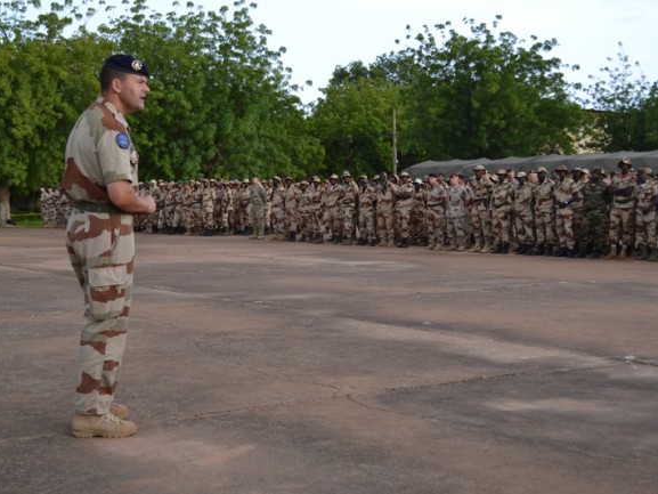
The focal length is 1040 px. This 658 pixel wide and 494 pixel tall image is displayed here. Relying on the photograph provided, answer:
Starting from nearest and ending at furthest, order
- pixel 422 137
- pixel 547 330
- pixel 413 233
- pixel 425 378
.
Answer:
1. pixel 425 378
2. pixel 547 330
3. pixel 413 233
4. pixel 422 137

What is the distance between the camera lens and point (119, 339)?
201 inches

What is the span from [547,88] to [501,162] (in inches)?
540

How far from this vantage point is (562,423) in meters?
5.32

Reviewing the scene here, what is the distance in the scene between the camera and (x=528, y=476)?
4.36 metres

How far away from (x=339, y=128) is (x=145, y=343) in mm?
59836

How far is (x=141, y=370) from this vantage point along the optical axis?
6998 millimetres

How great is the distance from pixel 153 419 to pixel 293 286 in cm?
795

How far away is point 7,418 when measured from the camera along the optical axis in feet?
18.0

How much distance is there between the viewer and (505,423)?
5.31 metres

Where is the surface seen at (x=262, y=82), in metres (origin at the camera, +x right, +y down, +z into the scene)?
(-3.31, -8.23, 52.15)

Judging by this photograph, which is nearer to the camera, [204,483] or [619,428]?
[204,483]

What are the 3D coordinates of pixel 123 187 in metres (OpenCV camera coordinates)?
(-0.96, -0.28, 4.89)

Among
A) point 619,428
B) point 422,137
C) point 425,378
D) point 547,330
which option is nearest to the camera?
point 619,428

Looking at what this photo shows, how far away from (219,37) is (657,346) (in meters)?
46.1

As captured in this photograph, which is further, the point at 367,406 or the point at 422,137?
the point at 422,137

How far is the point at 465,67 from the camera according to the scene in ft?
154

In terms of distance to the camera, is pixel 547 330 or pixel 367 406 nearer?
pixel 367 406

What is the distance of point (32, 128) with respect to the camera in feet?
149

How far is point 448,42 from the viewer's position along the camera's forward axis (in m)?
47.3

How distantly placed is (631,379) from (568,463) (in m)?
2.19

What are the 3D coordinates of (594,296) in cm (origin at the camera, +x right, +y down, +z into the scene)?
(305, 56, 1194)

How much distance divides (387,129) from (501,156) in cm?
2162
